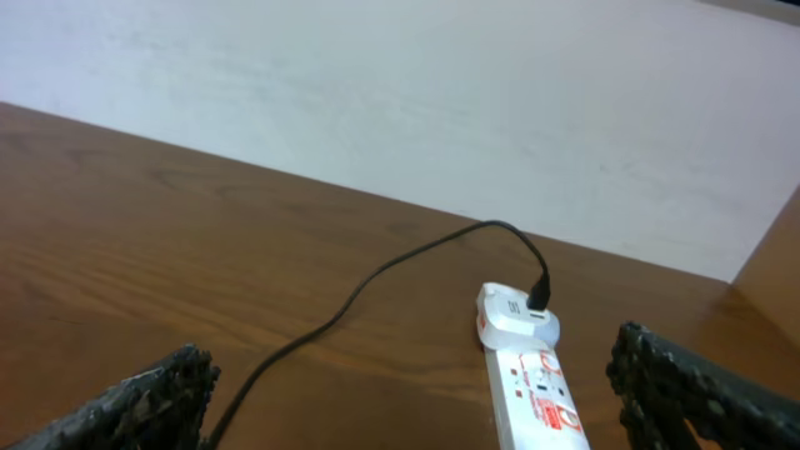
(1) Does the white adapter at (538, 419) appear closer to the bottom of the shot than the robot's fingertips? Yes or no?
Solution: Yes.
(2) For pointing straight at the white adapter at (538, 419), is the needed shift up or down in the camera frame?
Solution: Down.
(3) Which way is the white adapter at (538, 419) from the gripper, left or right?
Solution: Right.
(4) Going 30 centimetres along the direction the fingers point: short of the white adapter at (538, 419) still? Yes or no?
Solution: No.
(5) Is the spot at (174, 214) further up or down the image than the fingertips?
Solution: Up.
